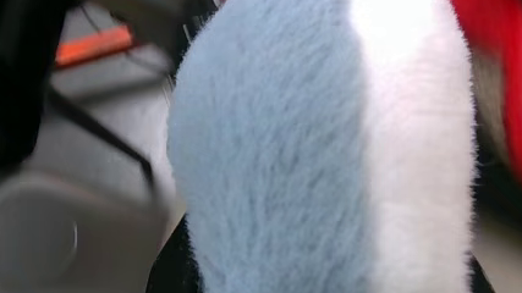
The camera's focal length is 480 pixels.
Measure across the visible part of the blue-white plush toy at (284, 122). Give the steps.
True size ≈ 3.9 cm
Endpoints: (169, 122), (474, 122)
Size in the image = 474 - 169 = 305 px
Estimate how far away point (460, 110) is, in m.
0.06
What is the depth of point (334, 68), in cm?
5.5
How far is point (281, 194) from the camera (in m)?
0.06
